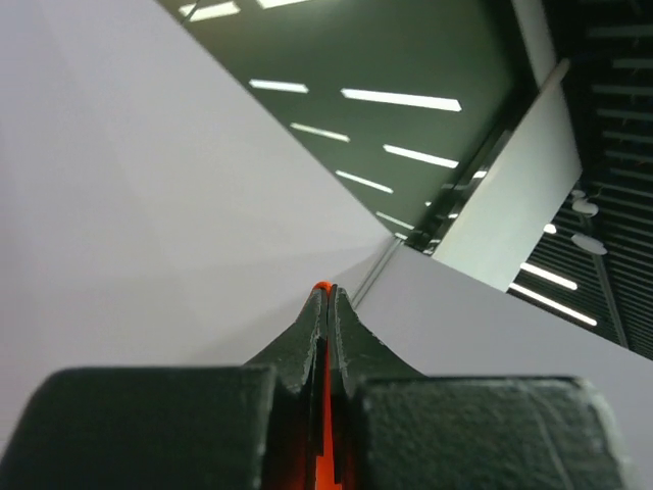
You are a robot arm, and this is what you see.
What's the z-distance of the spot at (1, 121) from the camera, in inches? Approximately 24.8 in
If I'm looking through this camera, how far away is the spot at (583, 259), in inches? Approximately 142.3 in
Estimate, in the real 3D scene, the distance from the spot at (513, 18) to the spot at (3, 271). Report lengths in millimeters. Approximately 2510 mm
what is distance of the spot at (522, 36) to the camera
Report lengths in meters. Approximately 2.250 m
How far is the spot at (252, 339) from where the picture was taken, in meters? Approximately 1.096 m
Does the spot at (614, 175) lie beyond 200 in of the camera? No
